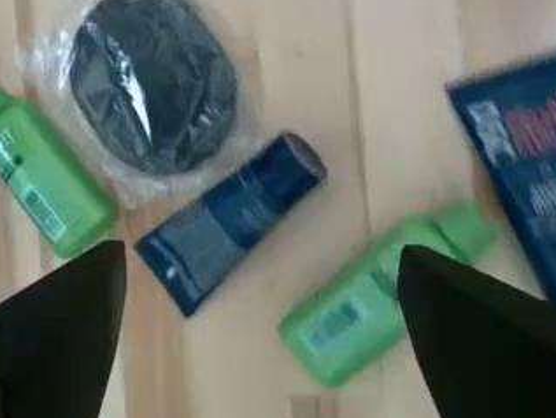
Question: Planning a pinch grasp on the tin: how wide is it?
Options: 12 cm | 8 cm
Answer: 8 cm

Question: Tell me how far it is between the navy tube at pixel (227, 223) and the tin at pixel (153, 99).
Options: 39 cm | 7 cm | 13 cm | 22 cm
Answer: 7 cm

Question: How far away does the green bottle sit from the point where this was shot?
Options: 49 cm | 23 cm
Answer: 23 cm

